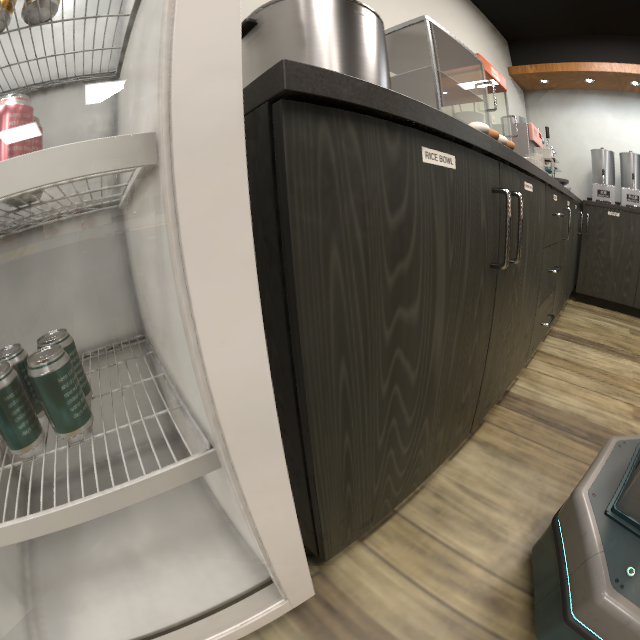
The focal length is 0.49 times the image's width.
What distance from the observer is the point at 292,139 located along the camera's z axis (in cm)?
25.4

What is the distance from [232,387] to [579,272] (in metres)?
2.80

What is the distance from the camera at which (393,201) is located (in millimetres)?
357

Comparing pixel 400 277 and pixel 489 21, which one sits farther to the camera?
pixel 489 21

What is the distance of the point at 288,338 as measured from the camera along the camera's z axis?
1.088 ft

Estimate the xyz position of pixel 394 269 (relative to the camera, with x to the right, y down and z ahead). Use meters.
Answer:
(0.094, -0.064, 0.386)

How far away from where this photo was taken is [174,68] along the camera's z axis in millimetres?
134

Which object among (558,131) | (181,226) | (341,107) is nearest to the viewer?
(181,226)

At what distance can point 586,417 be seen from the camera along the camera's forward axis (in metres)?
0.85

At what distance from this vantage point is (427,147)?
377mm

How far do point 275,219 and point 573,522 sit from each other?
2.203 ft

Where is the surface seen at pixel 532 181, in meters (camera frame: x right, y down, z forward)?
(0.647, -0.422, 0.738)

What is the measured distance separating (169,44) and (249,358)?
229 mm

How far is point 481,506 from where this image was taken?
64.7cm

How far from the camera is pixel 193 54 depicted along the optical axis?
5.42 inches

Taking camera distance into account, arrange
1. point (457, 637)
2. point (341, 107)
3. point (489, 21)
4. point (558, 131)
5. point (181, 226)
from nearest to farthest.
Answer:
point (181, 226)
point (341, 107)
point (457, 637)
point (489, 21)
point (558, 131)

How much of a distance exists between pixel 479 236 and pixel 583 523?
0.57 m

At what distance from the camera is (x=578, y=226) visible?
5.981 ft

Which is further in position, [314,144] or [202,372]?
[314,144]

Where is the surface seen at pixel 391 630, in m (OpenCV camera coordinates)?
(0.140, 0.607, 0.387)

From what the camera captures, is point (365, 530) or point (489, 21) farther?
point (489, 21)

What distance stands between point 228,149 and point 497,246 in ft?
2.06

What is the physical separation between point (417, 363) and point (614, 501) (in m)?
0.48
